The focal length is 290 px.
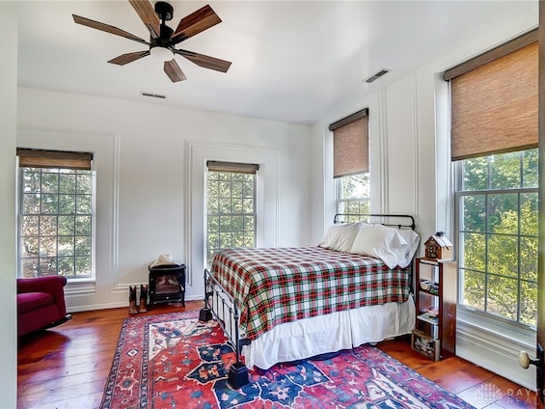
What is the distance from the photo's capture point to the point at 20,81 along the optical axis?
3258 mm

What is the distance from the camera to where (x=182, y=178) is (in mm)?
4162

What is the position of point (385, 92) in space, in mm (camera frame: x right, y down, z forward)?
(1349, -1344, 3446)

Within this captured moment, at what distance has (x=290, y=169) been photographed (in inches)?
193

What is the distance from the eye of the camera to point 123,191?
387cm

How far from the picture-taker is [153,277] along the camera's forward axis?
3737 millimetres

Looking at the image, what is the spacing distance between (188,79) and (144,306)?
9.42ft

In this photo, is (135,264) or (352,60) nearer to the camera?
(352,60)

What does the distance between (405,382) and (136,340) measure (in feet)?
7.88

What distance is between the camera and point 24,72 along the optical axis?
10.0 feet

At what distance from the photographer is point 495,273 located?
2.46m

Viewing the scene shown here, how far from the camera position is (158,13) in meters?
2.11

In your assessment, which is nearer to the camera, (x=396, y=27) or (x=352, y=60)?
(x=396, y=27)

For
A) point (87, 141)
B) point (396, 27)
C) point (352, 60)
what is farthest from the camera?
point (87, 141)

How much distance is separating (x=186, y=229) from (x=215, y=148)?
1.28 m

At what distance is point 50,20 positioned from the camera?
2.21 m

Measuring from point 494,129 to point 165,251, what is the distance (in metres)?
3.96

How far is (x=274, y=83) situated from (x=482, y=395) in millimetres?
3361

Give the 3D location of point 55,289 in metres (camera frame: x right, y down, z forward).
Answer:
(-2.26, 0.89, 2.99)

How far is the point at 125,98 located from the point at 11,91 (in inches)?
107

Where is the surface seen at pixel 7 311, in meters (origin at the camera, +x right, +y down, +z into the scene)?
(-1.20, 0.48, 1.30)

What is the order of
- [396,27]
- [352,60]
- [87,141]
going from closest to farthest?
[396,27] → [352,60] → [87,141]

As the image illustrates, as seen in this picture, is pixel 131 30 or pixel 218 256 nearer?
pixel 131 30
